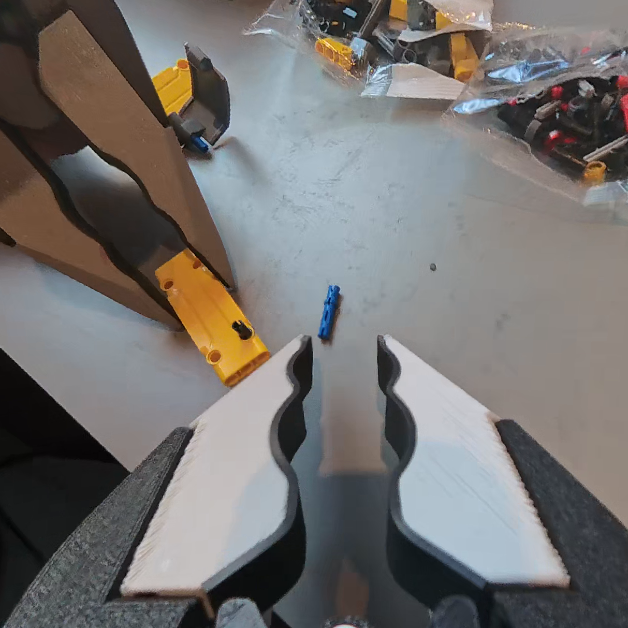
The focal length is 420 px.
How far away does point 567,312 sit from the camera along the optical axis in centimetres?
15.6

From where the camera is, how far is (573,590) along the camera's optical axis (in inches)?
2.09

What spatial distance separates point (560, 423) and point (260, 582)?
121mm

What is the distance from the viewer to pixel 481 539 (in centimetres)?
6.2

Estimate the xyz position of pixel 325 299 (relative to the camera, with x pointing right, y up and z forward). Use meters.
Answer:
(0.006, 0.004, 0.183)

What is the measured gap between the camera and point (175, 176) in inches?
7.04

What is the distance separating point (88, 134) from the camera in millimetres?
170

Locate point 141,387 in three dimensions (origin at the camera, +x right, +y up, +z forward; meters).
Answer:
(-0.075, -0.035, 0.190)

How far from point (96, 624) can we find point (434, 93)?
24.3cm

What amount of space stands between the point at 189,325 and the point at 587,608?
0.171 m

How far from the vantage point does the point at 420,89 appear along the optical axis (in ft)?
0.746

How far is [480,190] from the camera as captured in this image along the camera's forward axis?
19.5 cm

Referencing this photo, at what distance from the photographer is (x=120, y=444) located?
178mm

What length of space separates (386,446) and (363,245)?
9.4 cm

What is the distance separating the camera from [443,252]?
184 mm

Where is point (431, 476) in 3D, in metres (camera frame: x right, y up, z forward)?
(0.023, -0.032, 0.076)
